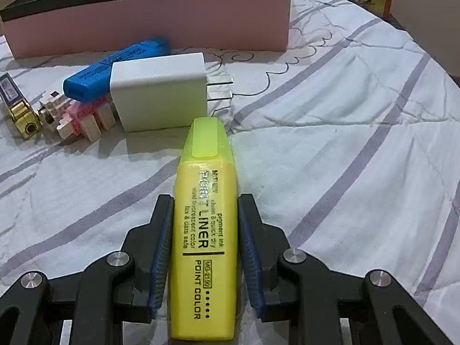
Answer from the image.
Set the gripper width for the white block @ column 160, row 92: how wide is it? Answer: Approx. 1.9 inches
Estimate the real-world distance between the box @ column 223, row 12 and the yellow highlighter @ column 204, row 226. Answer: Approx. 6.2 inches
